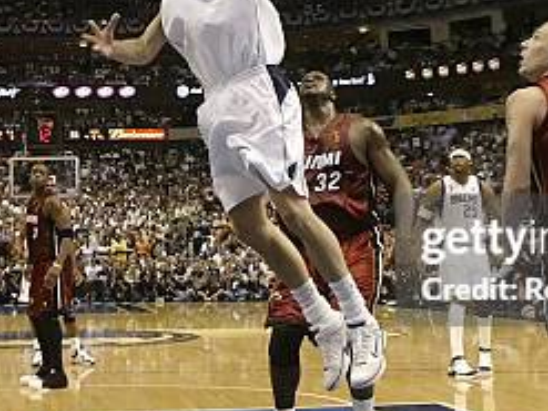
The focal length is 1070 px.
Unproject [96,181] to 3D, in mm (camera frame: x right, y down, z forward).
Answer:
(-6100, -855, 36836)

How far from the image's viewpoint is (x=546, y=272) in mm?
4408

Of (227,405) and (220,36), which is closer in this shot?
(220,36)

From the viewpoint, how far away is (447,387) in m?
9.80

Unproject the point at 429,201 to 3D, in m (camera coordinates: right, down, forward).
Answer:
(1.47, -0.05, 10.15)

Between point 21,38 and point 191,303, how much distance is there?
1515cm

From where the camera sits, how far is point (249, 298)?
94.5ft

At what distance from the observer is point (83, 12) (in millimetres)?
39200

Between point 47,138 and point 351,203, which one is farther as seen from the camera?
point 47,138

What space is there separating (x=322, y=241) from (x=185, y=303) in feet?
77.4

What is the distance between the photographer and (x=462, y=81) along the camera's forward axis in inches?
1458

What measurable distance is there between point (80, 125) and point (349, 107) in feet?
32.3

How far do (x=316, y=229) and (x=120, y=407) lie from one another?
4337mm

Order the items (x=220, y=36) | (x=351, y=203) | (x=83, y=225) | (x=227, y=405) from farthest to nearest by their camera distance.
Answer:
1. (x=83, y=225)
2. (x=227, y=405)
3. (x=351, y=203)
4. (x=220, y=36)

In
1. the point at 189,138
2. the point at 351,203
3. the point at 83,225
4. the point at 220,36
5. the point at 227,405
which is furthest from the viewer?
the point at 189,138

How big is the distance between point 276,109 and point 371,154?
1.29m

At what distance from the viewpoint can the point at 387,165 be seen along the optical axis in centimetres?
584

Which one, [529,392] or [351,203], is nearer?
[351,203]

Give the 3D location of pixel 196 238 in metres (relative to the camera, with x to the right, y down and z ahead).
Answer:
(-2.17, 0.91, 30.17)

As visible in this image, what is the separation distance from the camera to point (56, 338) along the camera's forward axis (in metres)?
9.72

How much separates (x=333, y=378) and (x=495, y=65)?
103 feet

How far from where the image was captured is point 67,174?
92.7 ft

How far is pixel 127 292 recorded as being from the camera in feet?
92.2
